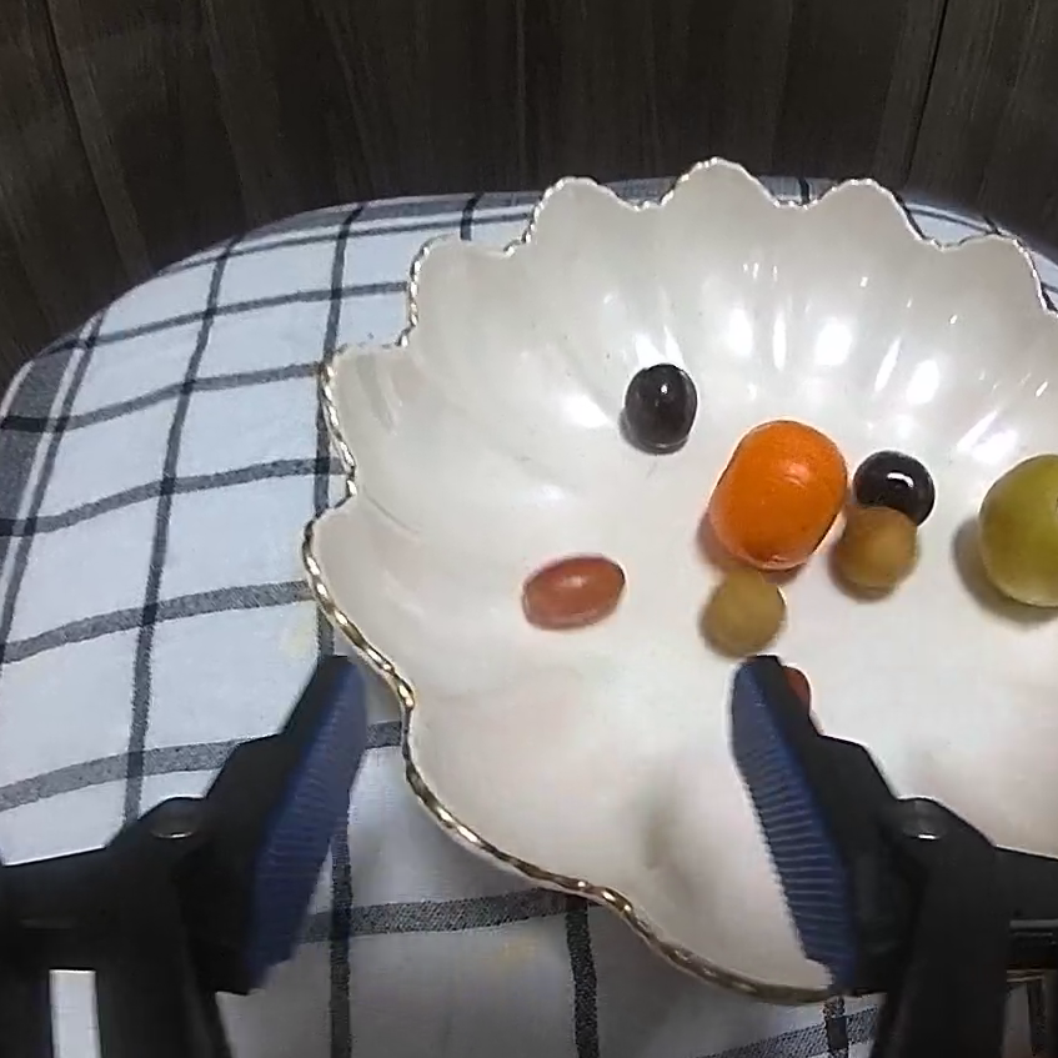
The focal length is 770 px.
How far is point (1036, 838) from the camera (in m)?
0.15
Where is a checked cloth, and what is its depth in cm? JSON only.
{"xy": [159, 501], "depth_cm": 25.5}
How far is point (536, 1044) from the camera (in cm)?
14.7
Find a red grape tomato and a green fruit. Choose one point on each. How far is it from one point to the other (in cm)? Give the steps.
Red grape tomato: pixel (573, 591), depth: about 21.3 cm
Green fruit: pixel (1046, 529), depth: about 19.5 cm
Difference across the image: about 14.3 cm
Depth difference = 21.3 - 19.5 = 1.8 cm
Total distance = sqrt(difference across the image^2 + depth difference^2) = sqrt(14.3^2 + 1.8^2) = 14.4 cm
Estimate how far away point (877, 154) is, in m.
0.54
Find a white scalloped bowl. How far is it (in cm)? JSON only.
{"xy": [808, 301], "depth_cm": 28.7}
